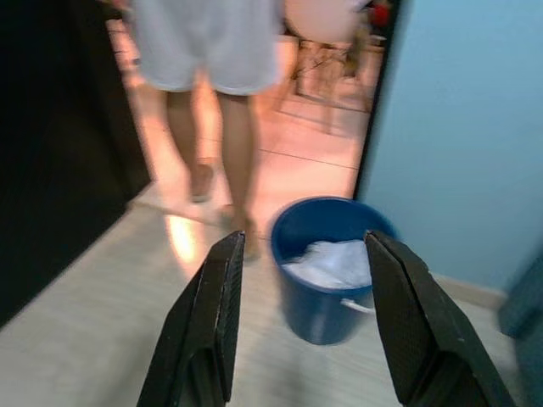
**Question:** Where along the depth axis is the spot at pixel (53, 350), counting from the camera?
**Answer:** Approximately 866 millimetres.

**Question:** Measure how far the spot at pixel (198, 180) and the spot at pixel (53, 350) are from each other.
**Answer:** Approximately 674 millimetres.

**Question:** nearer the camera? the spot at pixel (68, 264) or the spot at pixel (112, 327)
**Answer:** The spot at pixel (112, 327).

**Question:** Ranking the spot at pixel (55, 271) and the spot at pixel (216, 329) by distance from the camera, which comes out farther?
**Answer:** The spot at pixel (55, 271).

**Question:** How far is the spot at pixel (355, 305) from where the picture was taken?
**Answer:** Approximately 685 millimetres.

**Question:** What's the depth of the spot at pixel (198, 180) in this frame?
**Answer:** Approximately 1274 millimetres.

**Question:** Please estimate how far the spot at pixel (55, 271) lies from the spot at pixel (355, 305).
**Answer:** Approximately 867 millimetres.

